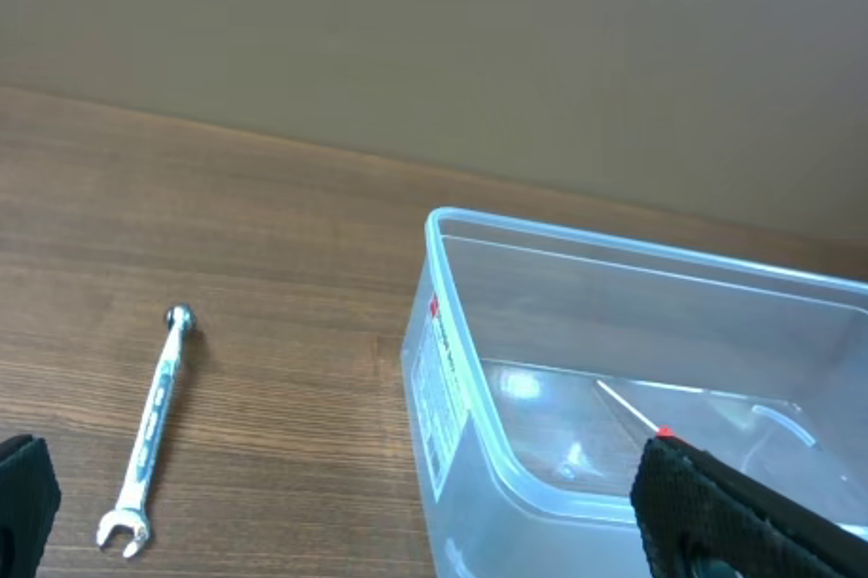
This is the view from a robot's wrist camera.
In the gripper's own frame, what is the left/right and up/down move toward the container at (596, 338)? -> 6.0 inches right and 5.7 inches down
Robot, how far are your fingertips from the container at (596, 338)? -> around 12.7 inches
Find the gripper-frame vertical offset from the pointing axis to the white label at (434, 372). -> 3.9 inches down
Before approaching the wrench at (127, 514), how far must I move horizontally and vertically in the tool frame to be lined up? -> 3.5 inches left and 5.2 inches down
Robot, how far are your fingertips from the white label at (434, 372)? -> around 7.3 inches
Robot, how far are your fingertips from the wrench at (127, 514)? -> around 7.5 inches
